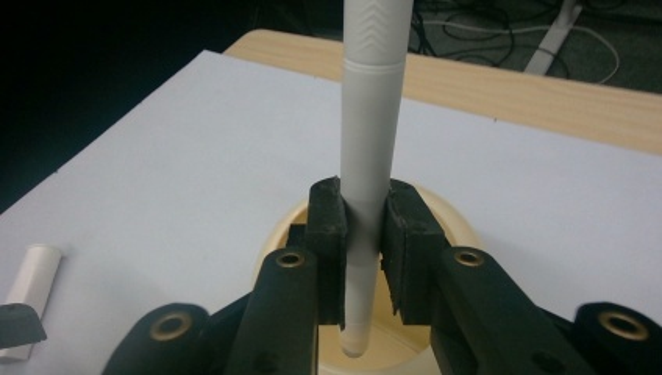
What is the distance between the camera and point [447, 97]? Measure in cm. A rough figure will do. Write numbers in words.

thirty-five centimetres

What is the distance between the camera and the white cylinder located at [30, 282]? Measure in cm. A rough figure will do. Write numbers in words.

twenty-seven centimetres

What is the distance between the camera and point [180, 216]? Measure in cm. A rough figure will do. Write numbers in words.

thirty centimetres

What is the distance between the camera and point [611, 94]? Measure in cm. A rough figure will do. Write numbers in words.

thirty-one centimetres

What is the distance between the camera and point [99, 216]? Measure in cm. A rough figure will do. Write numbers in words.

thirty-two centimetres

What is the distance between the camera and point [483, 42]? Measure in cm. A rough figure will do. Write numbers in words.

one hundred thirty-seven centimetres

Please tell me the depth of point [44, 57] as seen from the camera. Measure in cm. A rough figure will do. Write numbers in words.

seventy-three centimetres

